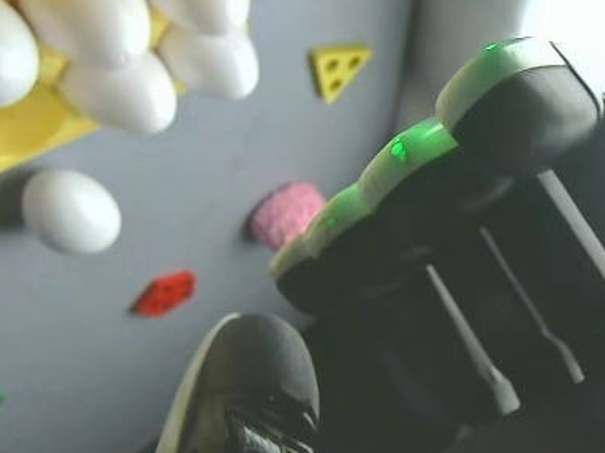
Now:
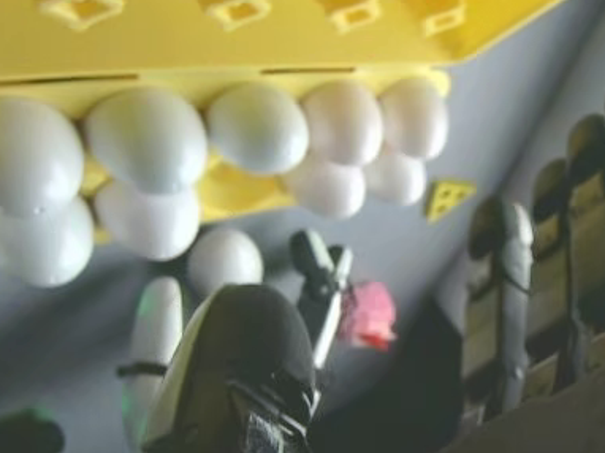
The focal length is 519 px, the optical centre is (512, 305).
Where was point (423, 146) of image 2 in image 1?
[218, 20]
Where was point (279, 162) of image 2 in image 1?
[5, 90]
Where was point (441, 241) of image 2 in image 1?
[358, 120]
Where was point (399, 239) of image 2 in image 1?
[301, 130]
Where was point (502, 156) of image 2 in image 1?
[392, 0]
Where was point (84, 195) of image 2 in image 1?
out of view
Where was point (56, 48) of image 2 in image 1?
out of view
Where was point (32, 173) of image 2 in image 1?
out of view
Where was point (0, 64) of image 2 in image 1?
out of view
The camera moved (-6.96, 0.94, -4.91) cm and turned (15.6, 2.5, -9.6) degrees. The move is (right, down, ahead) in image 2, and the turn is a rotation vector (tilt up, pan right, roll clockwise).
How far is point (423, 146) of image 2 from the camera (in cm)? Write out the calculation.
Same point in image 1: (218, 20)
Lens distortion: small
Corrected for the turn = (218, 20) rotated by (-15.6, -2.5, 9.6) degrees = (259, 138)
Parallax in x = 259 - 423 = -164 px
Pixels from centre = 259 - 512 = -253 px
Depth = (focal length * move right - pixels from centre * move ahead) / parallax = (519 * (-6.96) - (-253) * (-4.91)) / (-164) = (-3612.24 - 1242.23) / (-164) = -4854.47 / (-164) = 29.6 cm
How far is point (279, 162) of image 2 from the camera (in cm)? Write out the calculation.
Same point in image 1: (5, 90)
Lens distortion: too large to triangulate
Depth ~ 23.4 cm
